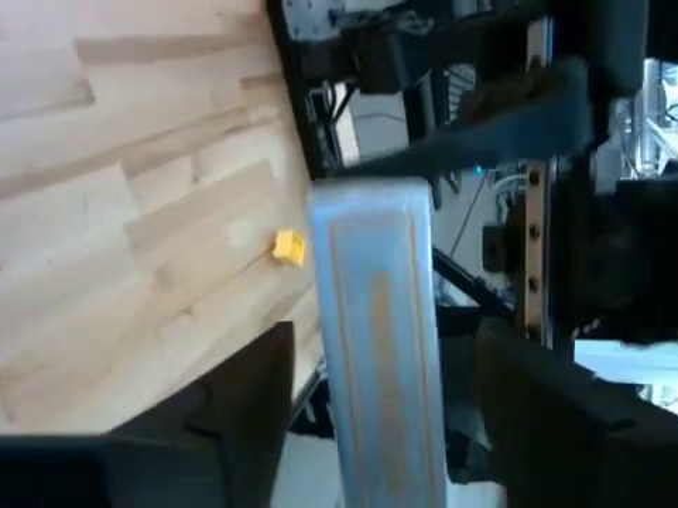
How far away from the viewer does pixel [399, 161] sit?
13.9 cm
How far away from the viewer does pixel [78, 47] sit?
31.8 cm
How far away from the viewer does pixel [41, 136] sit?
29.2 cm
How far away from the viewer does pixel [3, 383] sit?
26.4 cm
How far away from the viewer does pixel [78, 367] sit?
30.5 cm
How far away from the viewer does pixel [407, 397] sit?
9.2 cm
